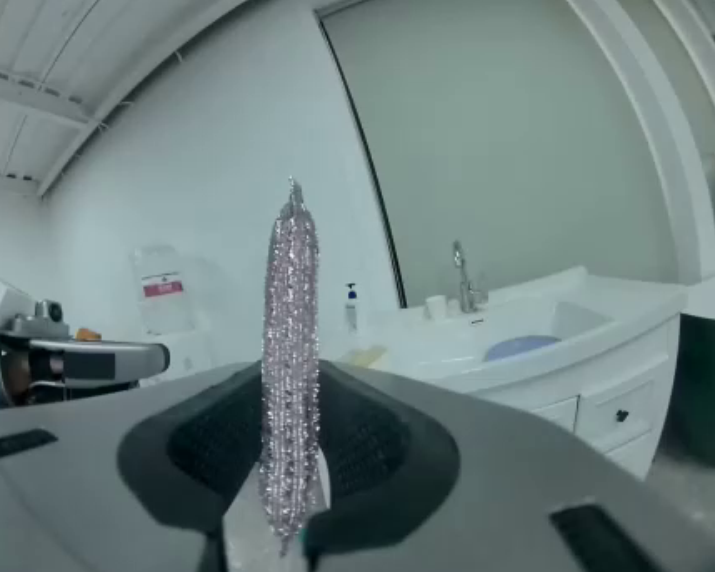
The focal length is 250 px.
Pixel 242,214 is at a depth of 107.3 cm.
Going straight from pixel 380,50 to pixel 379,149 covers 58.3 cm.
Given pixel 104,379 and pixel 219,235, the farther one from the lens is pixel 219,235.
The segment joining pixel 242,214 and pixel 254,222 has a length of 8.1 cm.
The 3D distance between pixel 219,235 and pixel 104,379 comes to 117.0 cm.
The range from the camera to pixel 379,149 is 108.0 cm.
